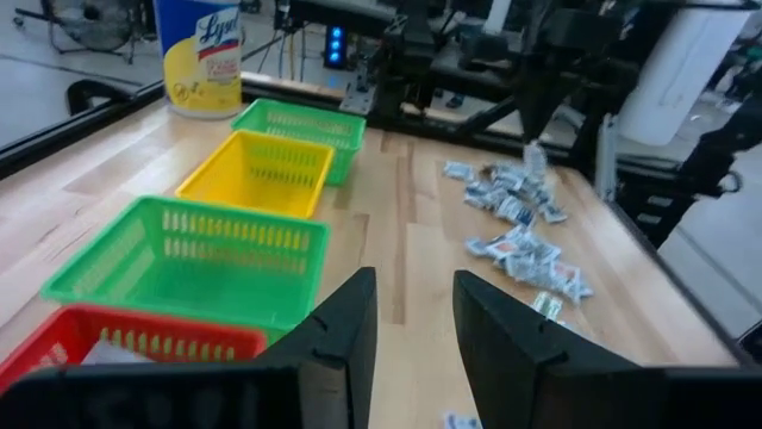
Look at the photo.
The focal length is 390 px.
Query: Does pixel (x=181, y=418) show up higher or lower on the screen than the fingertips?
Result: Lower.
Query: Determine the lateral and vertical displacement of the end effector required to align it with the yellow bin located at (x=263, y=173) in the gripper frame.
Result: Left by 154 mm, then down by 50 mm.
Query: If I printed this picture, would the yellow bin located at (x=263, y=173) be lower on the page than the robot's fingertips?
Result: No.
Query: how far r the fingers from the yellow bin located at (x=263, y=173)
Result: 384 mm.
